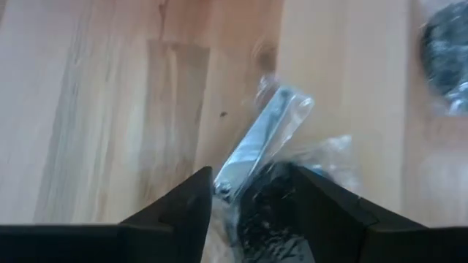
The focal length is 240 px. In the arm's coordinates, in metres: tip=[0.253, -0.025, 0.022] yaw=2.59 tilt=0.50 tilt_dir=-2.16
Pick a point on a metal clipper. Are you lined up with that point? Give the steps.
Metal clipper: pixel (264, 142)
Going straight down, the gripper lands at: (253, 174)
Error right in the image ~ 0.007 m
Error up in the image ~ 0.017 m
Image right, in the arm's axes = (cos(yaw), sin(yaw)) = (cos(2.59), sin(2.59)) = (-0.852, 0.524)
Image up, in the arm's axes = (-sin(yaw), cos(yaw)) = (-0.524, -0.852)
Move = error right * image right + error up * image up = 0.007 * (-0.852, 0.524) + 0.017 * (-0.524, -0.852) = (-0.015, -0.011) m
New position = tip + move = (0.253, -0.025) + (-0.015, -0.011) = (0.238, -0.036) m
Length of the move = sqrt((-0.015)**2 + (-0.011)**2) = 0.019 m
Lined up (within 0.02 m)? 0.019 < 0.02, so yes
